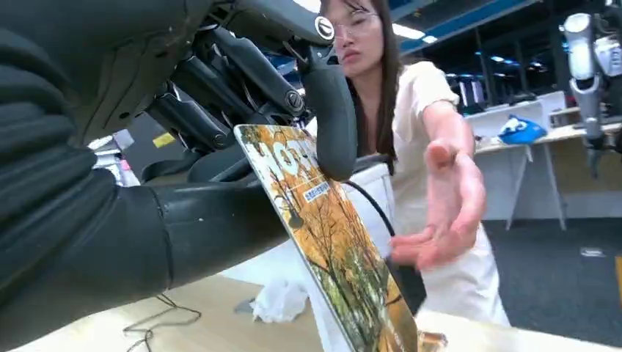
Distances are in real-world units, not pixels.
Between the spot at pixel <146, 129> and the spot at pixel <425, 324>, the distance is 21.5 in.
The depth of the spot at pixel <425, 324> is 19.6 in.
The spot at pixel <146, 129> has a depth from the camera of 20.0 in.
